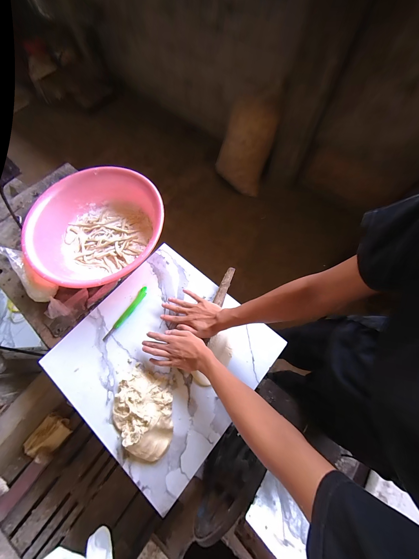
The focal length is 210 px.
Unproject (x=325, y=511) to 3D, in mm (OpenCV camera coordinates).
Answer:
(111, 221, 200)

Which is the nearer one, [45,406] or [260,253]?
[45,406]

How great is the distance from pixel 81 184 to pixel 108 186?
8.8cm

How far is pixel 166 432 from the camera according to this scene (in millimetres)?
512

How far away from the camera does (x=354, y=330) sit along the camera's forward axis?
0.500 meters

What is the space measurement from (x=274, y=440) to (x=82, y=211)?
865mm

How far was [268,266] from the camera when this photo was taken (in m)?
2.033

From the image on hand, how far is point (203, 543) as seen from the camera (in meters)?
0.386

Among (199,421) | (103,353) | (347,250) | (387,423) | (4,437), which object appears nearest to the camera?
(387,423)

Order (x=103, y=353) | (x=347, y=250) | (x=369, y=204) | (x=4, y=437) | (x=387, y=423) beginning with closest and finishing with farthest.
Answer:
1. (x=387, y=423)
2. (x=103, y=353)
3. (x=4, y=437)
4. (x=369, y=204)
5. (x=347, y=250)

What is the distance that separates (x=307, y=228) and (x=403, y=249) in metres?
1.757

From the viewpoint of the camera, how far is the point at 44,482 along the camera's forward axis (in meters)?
0.784

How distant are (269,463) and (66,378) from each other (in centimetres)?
54.3

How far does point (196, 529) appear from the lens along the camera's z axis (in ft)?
1.399

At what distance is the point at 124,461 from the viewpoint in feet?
1.649

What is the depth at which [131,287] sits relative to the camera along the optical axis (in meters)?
0.661

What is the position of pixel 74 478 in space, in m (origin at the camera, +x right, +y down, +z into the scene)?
(-0.511, 0.754, 0.794)

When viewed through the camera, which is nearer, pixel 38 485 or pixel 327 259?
pixel 38 485

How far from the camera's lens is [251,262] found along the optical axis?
6.696 ft

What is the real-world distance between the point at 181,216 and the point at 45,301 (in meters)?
1.578

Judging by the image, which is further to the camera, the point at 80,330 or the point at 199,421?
the point at 80,330

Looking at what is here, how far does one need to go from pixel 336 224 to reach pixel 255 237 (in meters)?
0.656

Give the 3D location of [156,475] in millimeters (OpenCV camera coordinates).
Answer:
(-124, 461, 493)
